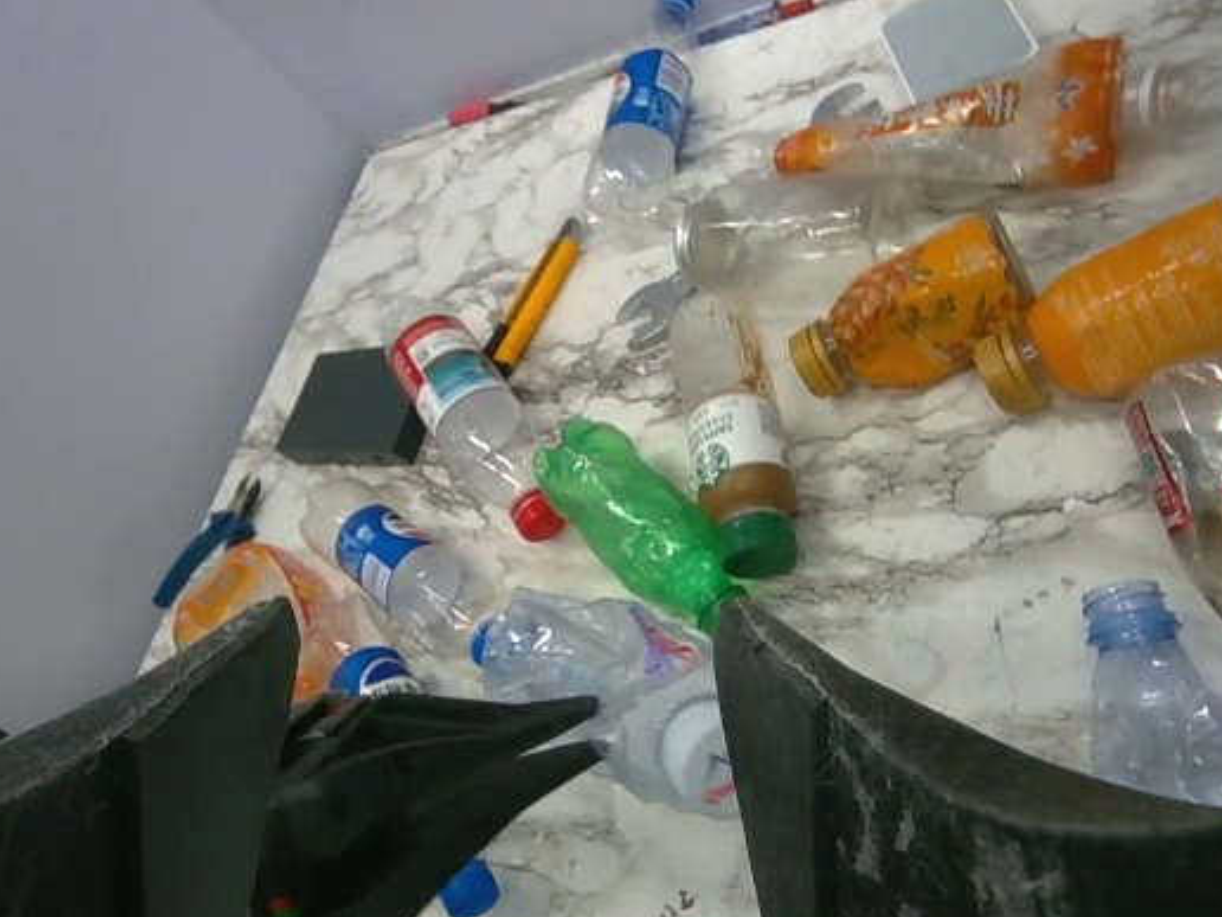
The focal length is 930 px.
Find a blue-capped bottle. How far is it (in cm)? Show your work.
Position in the image: (633, 159)
Endpoints: (611, 97), (686, 119)
Size in the image = √((686 - 611)² + (119 - 97)²) = 78 px
True size ≈ 5.7 cm
Depth = focal length × true size / size in the image = 930 × 5.7 / 78 = 68.0 cm
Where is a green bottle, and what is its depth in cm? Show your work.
Position in the image: (650, 531)
Endpoints: (604, 561), (676, 489)
Size in the image = √((676 - 604)² + (561 - 489)²) = 102 px
True size ≈ 5.6 cm
Depth = focal length × true size / size in the image = 930 × 5.6 / 102 = 51.1 cm
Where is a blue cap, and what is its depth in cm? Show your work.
Position in the image: (470, 894)
Endpoints: (450, 915), (492, 873)
Size in the image = √((492 - 450)² + (915 - 873)²) = 59 px
True size ≈ 3.0 cm
Depth = focal length × true size / size in the image = 930 × 3.0 / 59 = 47.3 cm
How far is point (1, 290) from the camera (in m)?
0.786
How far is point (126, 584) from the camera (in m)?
0.874
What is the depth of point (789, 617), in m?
0.479
